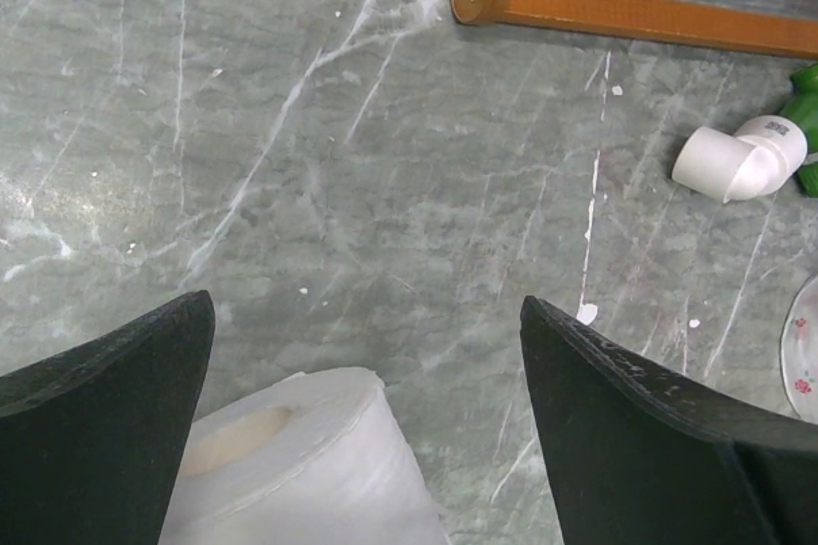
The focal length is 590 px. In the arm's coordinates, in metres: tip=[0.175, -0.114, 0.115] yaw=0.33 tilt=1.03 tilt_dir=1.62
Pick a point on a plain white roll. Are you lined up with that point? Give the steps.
Plain white roll: pixel (290, 480)
Where the gripper would land if lowered straight down: (268, 297)
Error right in the picture: about -0.014 m, after correcting for the viewing angle (in raw pixels, the point is right of the landing spot)
Error up in the picture: about -0.045 m
Picture right, in the arm's axes = (cos(yaw), sin(yaw)) = (cos(0.33), sin(0.33)) = (0.946, 0.324)
Picture up, in the arm's axes = (-sin(yaw), cos(yaw)) = (-0.324, 0.946)
Move = error right * picture right + error up * picture up = -0.014 * (0.946, 0.324) + (-0.045) * (-0.324, 0.946) = (0.001, -0.047) m
Goal = tip + move = (0.175, -0.114) + (0.001, -0.047) = (0.176, -0.161) m
Distance to move = sqrt(0.001^2 + (-0.047)^2) = 0.047 m
Lined up (within 0.02 m)? 0.047 >= 0.02, so no
